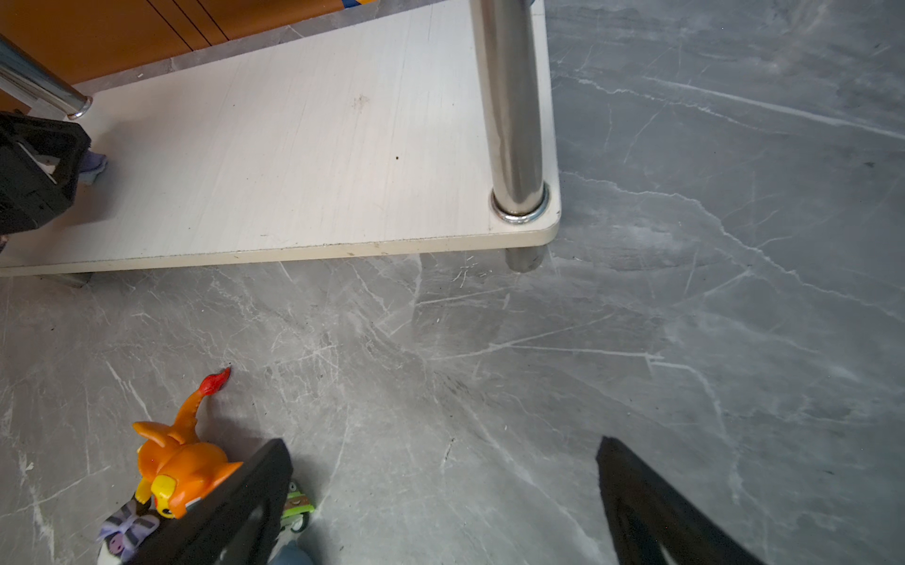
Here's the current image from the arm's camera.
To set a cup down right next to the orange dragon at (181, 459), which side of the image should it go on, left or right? Left
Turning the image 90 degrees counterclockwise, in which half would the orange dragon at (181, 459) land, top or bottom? Bottom
